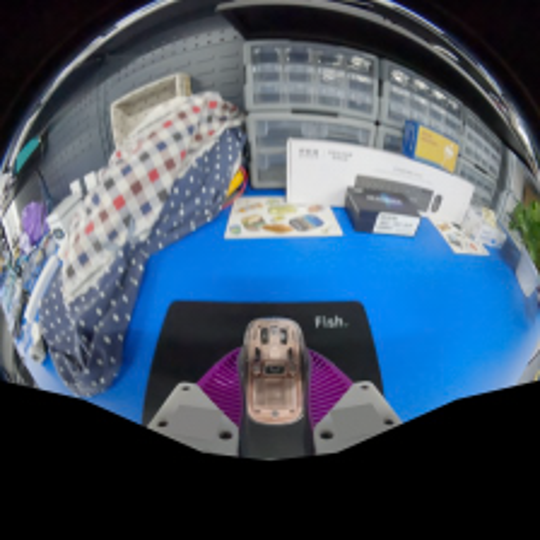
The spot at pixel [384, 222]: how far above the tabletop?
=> 29 mm
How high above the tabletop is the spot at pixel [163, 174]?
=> 130 mm
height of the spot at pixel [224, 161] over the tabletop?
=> 110 mm
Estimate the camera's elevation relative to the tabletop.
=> 225 mm
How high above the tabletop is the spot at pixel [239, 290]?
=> 0 mm
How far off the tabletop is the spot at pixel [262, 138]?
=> 140 mm
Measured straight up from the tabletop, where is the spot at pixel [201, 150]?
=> 142 mm
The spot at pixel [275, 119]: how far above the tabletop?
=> 184 mm
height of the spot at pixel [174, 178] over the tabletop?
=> 114 mm
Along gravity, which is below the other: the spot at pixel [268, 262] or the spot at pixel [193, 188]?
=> the spot at pixel [268, 262]
